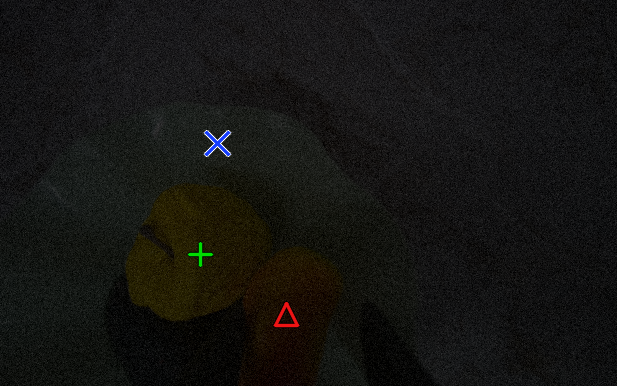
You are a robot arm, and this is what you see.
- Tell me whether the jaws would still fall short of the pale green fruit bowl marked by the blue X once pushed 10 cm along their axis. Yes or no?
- no
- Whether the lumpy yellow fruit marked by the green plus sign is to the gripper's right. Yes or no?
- no
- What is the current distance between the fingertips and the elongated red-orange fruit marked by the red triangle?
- The fingertips are 1.3 cm from the elongated red-orange fruit marked by the red triangle.
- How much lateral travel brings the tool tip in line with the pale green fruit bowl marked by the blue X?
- 4.8 cm to the left to line up with the pale green fruit bowl marked by the blue X.
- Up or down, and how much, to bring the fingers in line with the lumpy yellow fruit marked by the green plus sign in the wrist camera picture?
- Looks like 2.0 cm up.
